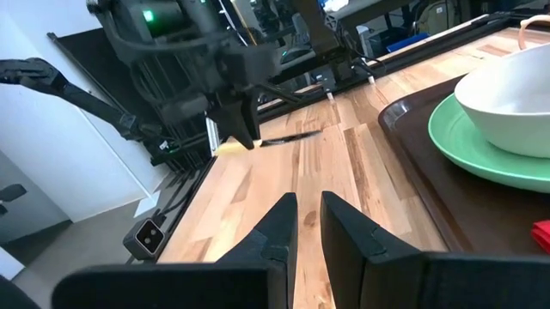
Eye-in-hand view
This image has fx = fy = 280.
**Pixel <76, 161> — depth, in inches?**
127.2in.

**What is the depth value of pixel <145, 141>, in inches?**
34.5in.

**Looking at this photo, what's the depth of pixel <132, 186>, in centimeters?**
336.8cm.

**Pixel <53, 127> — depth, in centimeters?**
302.8cm.

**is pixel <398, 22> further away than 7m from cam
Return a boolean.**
False

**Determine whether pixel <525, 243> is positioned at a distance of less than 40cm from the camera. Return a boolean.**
True

